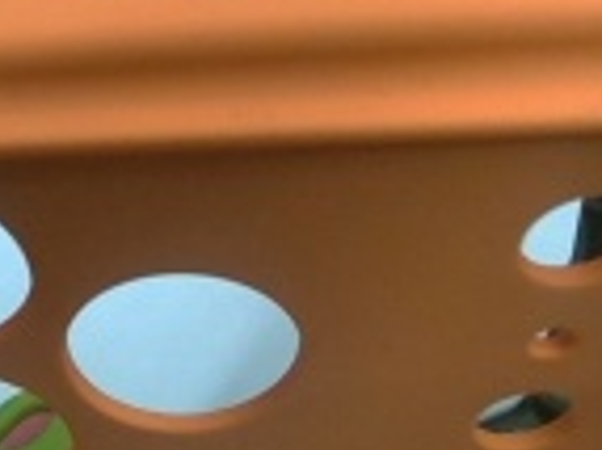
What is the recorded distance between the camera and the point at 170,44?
52mm

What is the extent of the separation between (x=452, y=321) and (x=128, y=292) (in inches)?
8.08

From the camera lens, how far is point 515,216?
61mm

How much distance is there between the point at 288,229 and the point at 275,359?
8.38 inches

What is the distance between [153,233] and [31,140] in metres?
0.011

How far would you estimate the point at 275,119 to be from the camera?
0.176ft

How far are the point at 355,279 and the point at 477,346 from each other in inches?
0.48

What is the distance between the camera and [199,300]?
10.74 inches

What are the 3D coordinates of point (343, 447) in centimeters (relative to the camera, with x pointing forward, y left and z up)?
(7.9, -0.3, -1.8)

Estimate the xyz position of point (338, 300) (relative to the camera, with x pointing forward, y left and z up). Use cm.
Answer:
(6.5, -0.2, -0.5)

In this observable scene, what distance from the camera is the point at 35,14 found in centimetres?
5.3

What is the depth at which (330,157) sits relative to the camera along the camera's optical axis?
56 mm

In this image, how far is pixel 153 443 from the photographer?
0.251 feet

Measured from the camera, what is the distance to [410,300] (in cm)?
6.6
